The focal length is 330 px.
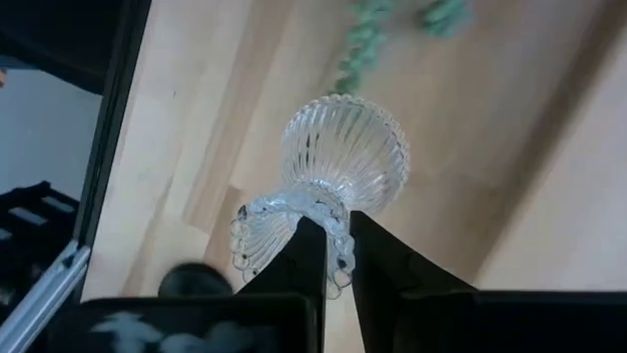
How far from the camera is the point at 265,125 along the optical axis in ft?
0.787

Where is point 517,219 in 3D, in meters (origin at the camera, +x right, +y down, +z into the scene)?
(0.143, 0.030, 0.229)

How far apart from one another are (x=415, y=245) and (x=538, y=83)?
13.5cm

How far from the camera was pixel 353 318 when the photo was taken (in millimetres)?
269

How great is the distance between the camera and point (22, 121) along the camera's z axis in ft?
1.577

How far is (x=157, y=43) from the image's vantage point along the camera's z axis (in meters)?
0.236

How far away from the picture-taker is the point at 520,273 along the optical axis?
238 mm

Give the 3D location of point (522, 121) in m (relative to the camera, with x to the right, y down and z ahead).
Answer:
(0.137, -0.036, 0.214)

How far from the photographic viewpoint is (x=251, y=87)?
23.5cm

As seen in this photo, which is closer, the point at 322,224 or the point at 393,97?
the point at 322,224

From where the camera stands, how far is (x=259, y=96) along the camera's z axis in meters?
0.235

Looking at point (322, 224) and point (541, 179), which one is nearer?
point (322, 224)

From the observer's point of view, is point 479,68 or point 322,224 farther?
point 479,68

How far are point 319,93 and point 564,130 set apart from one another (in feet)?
0.533

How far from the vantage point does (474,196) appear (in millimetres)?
230

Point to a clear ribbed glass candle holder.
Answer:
(343,156)

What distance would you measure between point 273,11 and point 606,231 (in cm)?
27.1

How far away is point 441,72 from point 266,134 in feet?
0.417
